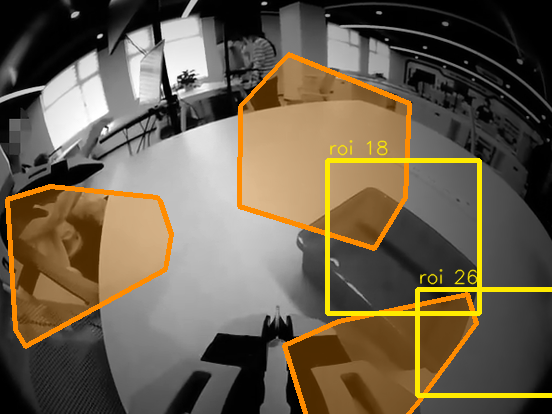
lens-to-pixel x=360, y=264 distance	19.1 centimetres
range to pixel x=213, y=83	242.9 centimetres
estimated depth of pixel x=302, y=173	33.0 centimetres
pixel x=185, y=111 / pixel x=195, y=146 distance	155.7 centimetres
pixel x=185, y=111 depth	161.7 centimetres
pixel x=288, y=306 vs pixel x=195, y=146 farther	pixel x=195, y=146
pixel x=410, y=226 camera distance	17.5 centimetres
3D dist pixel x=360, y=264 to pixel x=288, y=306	8.9 centimetres
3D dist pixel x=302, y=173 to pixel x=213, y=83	294.8 centimetres
